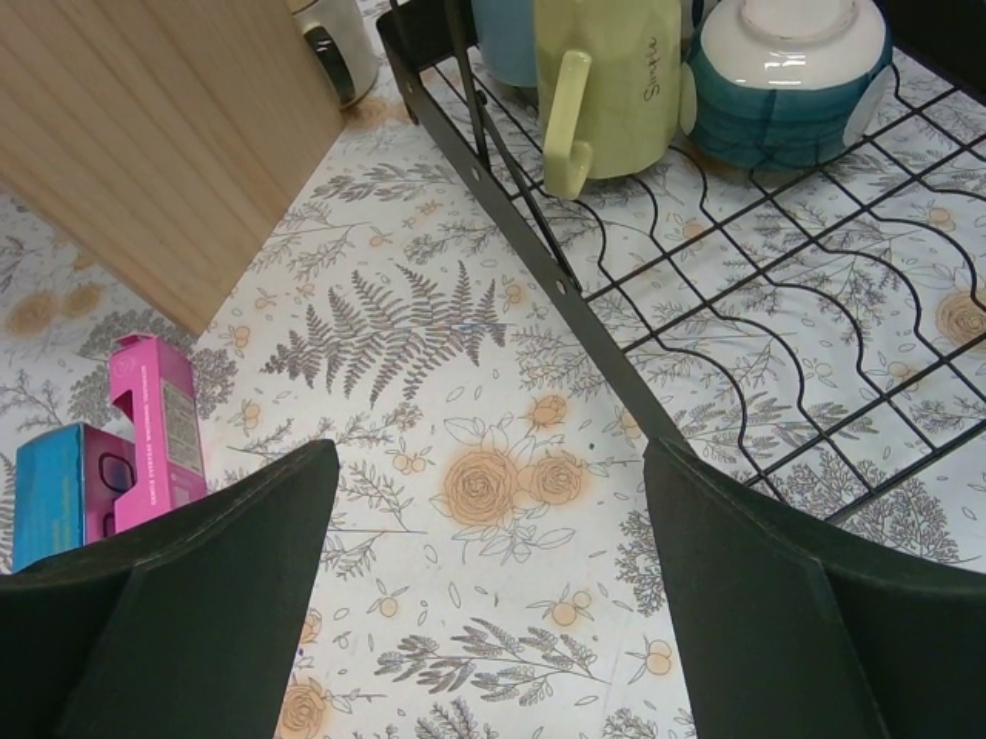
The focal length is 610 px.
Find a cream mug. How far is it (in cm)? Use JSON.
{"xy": [607, 53], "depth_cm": 29.7}
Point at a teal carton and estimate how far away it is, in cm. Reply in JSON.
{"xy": [77, 468], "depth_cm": 31.9}
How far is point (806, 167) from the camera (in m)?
0.35
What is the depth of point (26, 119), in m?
0.27
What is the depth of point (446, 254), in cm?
39.8
